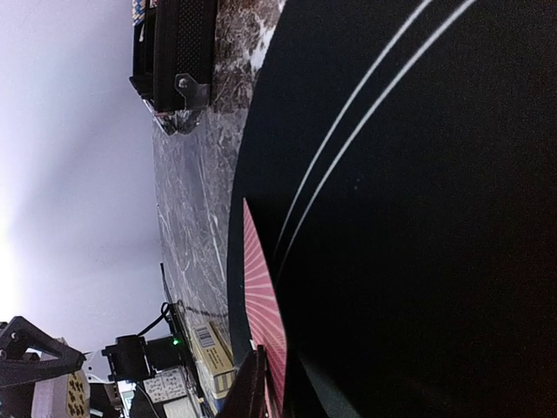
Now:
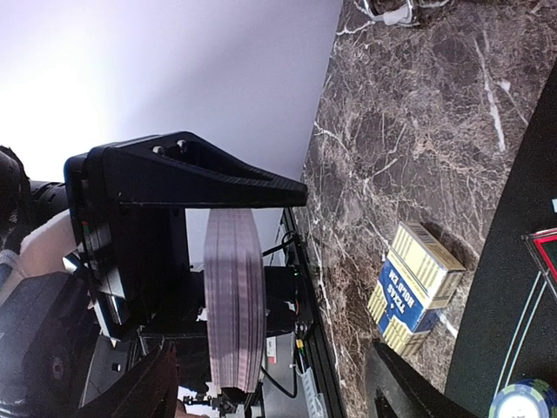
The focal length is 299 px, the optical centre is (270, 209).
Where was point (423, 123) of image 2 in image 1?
[191, 236]
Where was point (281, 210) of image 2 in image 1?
[161, 278]
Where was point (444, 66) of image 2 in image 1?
[190, 185]
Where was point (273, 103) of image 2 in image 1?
[118, 193]
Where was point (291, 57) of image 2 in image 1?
[122, 148]
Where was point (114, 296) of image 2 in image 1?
out of view
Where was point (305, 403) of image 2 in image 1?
out of view
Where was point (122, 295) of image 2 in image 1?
out of view
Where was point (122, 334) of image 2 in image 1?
moved
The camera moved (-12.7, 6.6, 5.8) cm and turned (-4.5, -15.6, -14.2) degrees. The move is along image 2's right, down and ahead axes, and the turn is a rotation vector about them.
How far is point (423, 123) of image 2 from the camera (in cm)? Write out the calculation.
Same point in image 1: (191, 236)
Lens distortion: too large to triangulate
Depth by eye ≈ 22.1 cm
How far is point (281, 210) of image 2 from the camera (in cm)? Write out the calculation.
Same point in image 1: (161, 278)
Lens distortion: too large to triangulate
Depth by eye ≈ 70.2 cm
